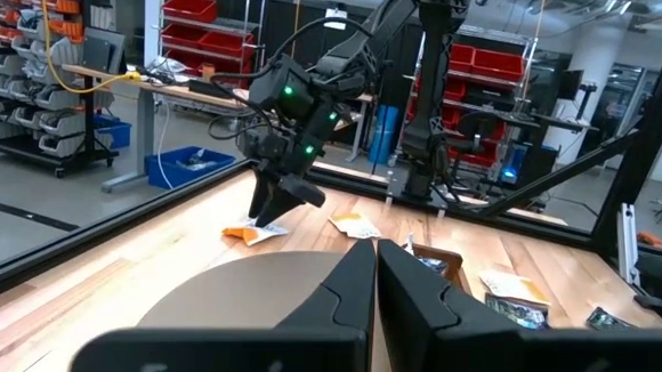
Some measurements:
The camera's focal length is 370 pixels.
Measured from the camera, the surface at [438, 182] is 0.8 meters away.
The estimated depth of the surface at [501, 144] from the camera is 3.6 meters.
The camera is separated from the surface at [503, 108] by 3.8 meters.
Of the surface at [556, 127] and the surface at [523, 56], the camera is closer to the surface at [556, 127].
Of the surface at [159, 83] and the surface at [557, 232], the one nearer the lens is the surface at [557, 232].
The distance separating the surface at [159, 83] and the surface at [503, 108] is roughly 3.2 meters.
